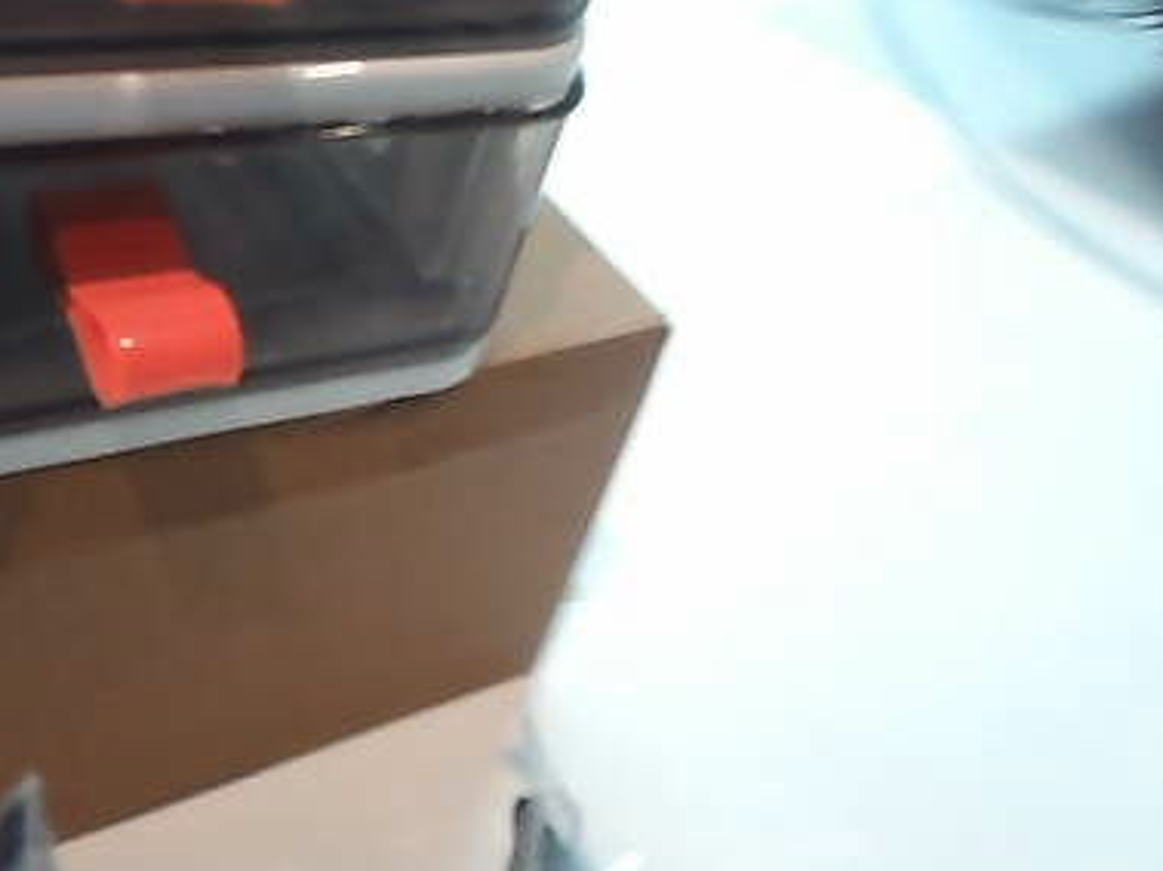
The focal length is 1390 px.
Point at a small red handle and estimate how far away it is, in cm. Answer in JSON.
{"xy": [149, 337], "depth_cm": 15.4}
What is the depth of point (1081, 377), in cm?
41.6
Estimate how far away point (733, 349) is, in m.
0.391
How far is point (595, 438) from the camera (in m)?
0.246
